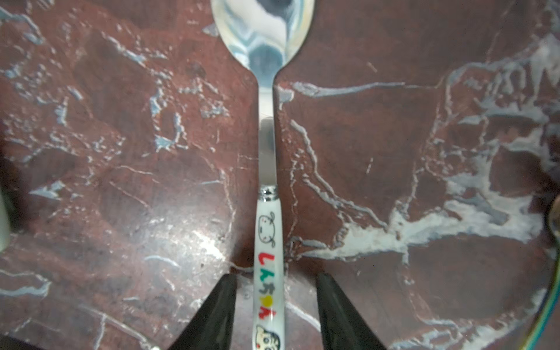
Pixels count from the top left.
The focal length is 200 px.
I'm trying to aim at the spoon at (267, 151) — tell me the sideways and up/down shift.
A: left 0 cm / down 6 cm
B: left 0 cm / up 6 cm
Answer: B: left 0 cm / up 6 cm
